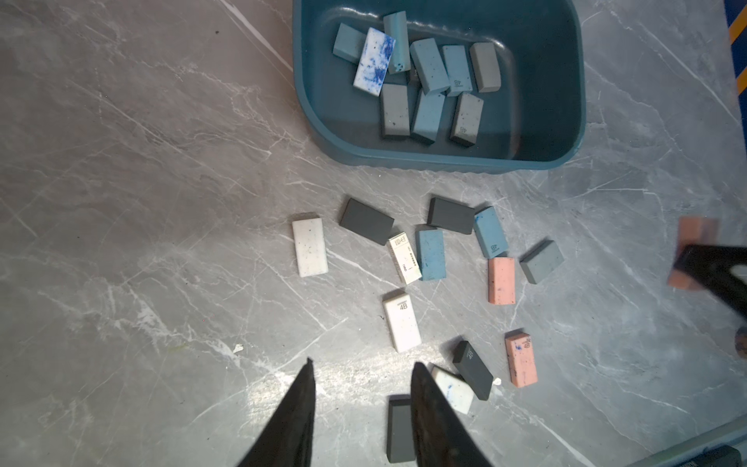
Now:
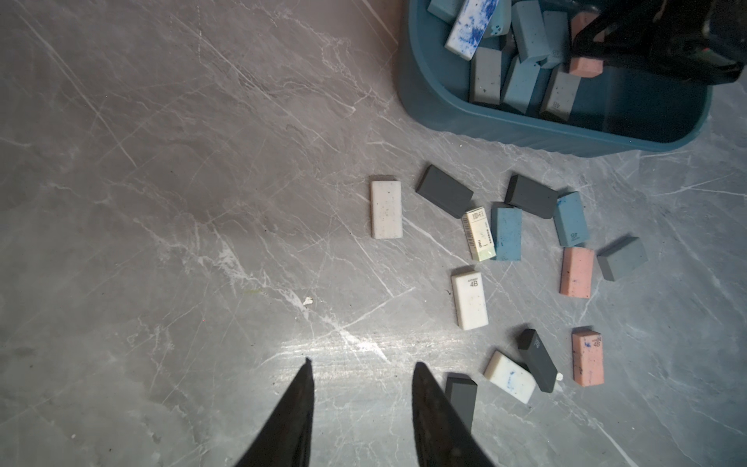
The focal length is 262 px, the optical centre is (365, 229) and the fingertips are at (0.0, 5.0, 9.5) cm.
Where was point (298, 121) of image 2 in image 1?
[212, 171]
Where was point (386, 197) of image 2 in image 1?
[308, 235]
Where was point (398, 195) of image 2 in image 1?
[320, 231]
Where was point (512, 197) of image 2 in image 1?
[432, 218]
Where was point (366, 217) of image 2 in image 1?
[292, 256]
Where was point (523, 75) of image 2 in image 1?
[429, 106]
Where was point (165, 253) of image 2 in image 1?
[77, 322]
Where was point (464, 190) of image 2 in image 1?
[385, 218]
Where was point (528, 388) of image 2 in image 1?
[467, 399]
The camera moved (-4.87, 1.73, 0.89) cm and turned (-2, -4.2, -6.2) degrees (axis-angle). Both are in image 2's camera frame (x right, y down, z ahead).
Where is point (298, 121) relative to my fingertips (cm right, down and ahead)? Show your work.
Same point in image 1: (212, 171)
Lens distortion: small
Corrected for the turn = (212, 171) rotated by (2, 4.2, 6.2) degrees = (243, 149)
Disparity in x = 243 - 298 = -55 px
Pixels from centre = 243 - 365 = -122 px
Depth = (focal length * move right - pixels from centre * move ahead) / disparity = (262 * (-4.87) - (-122) * 0.89) / (-55) = (-1275.94 - (-108.58)) / (-55) = -1167.36 / (-55) = 21.2 cm
Right of the camera ≈ -5.5 cm
Down from the camera ≈ -8.2 cm
Offset = (right, down, depth) - fingertips = (-5.5, -8.2, 21.2) - (0.0, 5.0, 9.5) = (-5.5, -13.2, 11.7) cm
Is that point where the fingertips would close? no
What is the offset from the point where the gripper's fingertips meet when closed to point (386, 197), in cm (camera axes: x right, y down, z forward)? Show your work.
Same point in image 1: (308, 235)
Lens distortion: small
Corrected for the turn = (308, 235) rotated by (2, 4.2, 6.2) degrees = (328, 221)
Disparity in x = 328 - 386 = -58 px
Pixels from centre = 328 - 365 = -37 px
Depth = (focal length * move right - pixels from centre * move ahead) / disparity = (262 * (-4.87) - (-37) * 0.89) / (-58) = (-1275.94 - (-32.93)) / (-58) = -1243.01 / (-58) = 21.4 cm
Right of the camera ≈ 1.8 cm
Down from the camera ≈ -2.5 cm
Offset = (right, down, depth) - fingertips = (1.8, -2.5, 21.4) - (0.0, 5.0, 9.5) = (1.8, -7.5, 11.9) cm
Is that point where the fingertips would close? no
